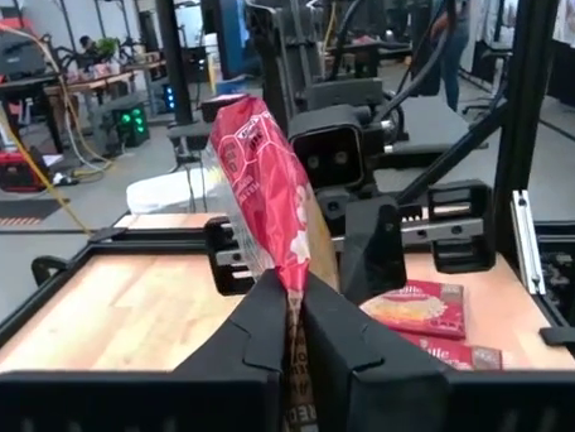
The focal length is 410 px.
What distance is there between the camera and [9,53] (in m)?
4.04

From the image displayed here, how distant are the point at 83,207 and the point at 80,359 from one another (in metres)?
3.33

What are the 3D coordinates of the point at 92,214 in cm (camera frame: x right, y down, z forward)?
(-164.2, -1.7, 329.7)

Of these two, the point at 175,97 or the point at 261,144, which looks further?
the point at 175,97

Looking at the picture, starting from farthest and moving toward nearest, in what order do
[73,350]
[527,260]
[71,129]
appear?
[71,129]
[527,260]
[73,350]

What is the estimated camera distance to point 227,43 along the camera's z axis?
92.8 cm

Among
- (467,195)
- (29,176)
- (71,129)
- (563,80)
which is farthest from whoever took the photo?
(71,129)

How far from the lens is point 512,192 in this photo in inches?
25.51

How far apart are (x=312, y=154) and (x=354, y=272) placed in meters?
0.09

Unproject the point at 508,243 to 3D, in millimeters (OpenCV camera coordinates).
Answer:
(345, 43, 672)

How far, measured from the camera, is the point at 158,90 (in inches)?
223.07

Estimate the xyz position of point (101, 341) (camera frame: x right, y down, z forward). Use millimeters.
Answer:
(-261, 176, 548)

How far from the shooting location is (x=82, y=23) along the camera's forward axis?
510.6 centimetres

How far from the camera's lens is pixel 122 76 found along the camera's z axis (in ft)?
16.35

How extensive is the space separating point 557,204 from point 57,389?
10.635 feet

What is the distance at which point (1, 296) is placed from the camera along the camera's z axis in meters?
2.25

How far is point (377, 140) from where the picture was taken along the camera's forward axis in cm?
27.3

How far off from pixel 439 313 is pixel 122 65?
5575 millimetres

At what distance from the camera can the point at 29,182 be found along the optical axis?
3924 millimetres

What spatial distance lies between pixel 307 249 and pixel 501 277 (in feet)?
2.04

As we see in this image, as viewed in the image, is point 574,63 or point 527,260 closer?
point 527,260

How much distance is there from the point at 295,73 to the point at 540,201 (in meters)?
2.90
